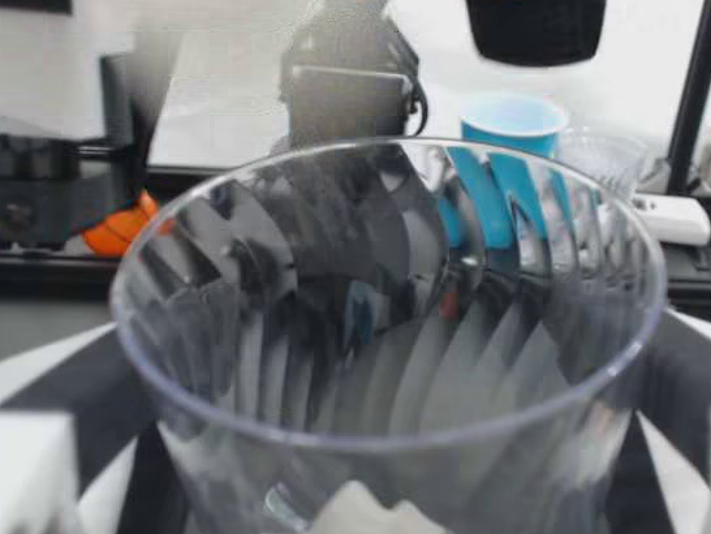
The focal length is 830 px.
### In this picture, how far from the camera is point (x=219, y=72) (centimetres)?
91.2 centimetres

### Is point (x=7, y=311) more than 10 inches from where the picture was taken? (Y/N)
Y

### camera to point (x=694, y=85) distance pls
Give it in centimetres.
72.9 centimetres

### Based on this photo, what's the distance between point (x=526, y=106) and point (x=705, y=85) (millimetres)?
171 millimetres

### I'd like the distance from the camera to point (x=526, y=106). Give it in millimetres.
702 millimetres

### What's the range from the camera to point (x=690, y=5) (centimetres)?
73.4 centimetres

